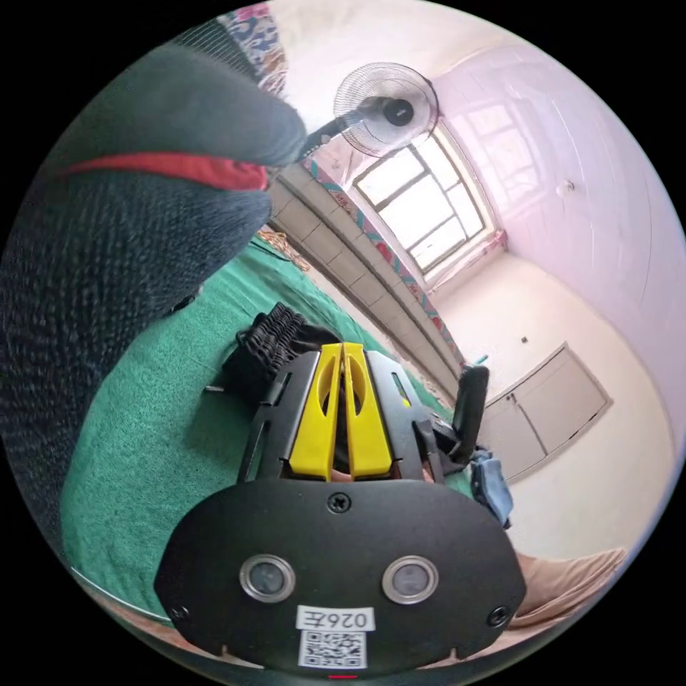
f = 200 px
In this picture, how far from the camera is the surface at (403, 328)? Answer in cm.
Looking through the camera, the surface at (403, 328) is about 206.8 cm away.
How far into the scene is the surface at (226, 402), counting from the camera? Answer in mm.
Relative to the camera, the surface at (226, 402) sits at a depth of 259 mm.
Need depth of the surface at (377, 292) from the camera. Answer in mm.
Seen from the camera, the surface at (377, 292) lies at a depth of 1778 mm.
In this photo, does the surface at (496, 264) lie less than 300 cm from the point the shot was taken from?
no
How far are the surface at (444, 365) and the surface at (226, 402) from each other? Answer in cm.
The surface at (444, 365) and the surface at (226, 402) sit about 274.3 cm from each other.
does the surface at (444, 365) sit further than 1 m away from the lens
yes
